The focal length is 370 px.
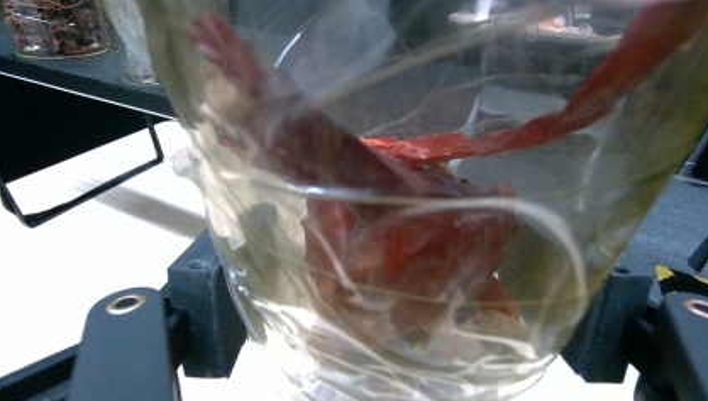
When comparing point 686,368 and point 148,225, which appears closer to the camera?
point 686,368

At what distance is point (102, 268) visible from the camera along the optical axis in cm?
39.8

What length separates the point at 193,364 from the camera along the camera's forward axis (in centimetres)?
7.4

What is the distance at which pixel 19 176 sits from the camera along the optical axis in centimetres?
53.9

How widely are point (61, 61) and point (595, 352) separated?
370mm

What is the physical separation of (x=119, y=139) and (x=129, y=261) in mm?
350

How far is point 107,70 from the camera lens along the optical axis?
269 millimetres

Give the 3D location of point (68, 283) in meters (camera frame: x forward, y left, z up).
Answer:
(0.378, 0.295, -0.086)

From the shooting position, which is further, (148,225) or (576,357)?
(148,225)

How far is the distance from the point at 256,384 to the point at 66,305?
0.697 ft

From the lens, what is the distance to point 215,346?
0.237 ft

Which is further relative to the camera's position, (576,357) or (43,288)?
(43,288)

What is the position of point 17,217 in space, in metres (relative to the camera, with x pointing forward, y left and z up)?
(0.436, 0.400, -0.020)

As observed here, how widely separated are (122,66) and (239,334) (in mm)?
237

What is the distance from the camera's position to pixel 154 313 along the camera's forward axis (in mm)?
62

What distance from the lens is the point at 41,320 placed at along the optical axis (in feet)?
1.12

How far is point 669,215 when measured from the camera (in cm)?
166.7

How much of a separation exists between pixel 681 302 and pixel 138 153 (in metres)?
0.69

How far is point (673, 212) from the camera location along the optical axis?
1697 millimetres

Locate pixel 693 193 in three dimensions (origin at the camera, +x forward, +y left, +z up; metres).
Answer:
(1.852, -1.725, 0.034)

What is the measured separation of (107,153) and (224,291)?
65.7 cm

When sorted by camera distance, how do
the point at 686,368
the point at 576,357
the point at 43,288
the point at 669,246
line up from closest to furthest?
the point at 686,368 < the point at 576,357 < the point at 43,288 < the point at 669,246

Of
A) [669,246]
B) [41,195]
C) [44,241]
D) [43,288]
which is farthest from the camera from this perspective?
[669,246]
